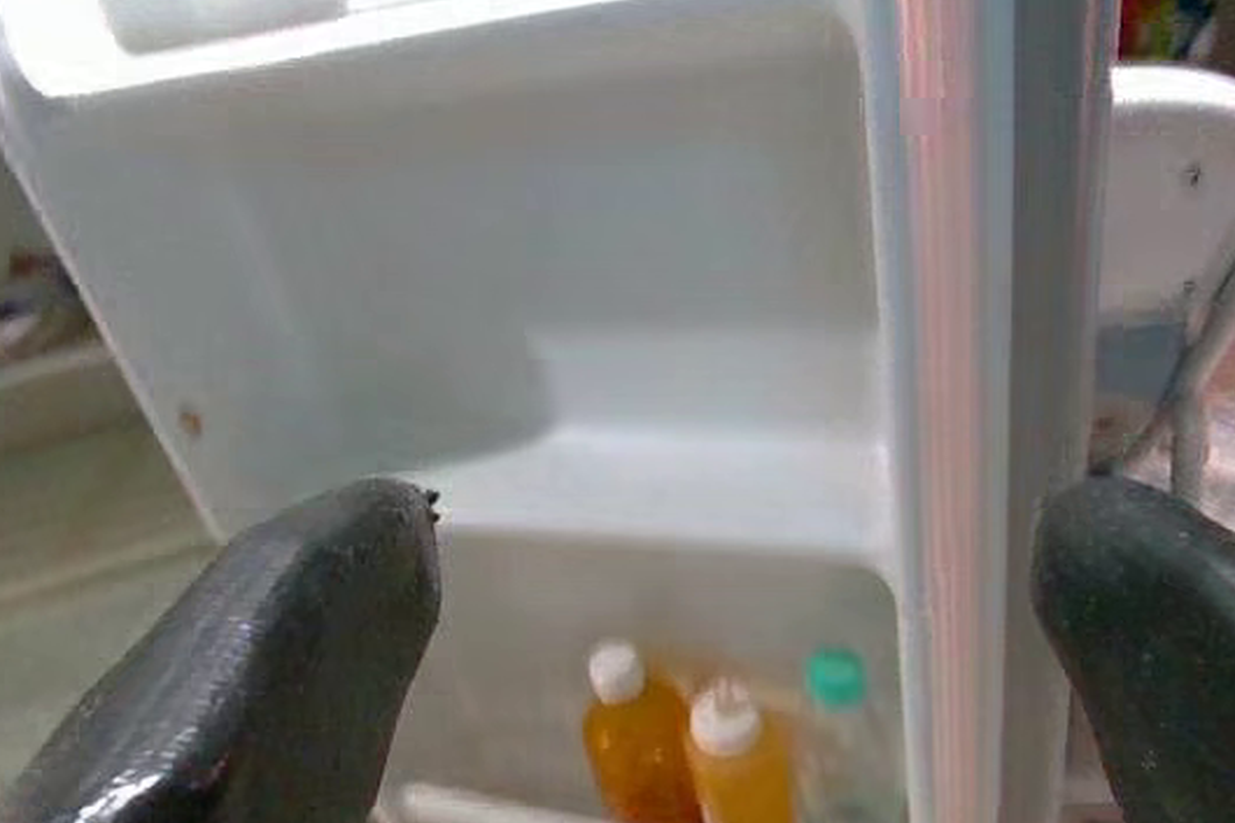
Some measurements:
[INFO] the green cap at 833,670 breadth: 3 centimeters
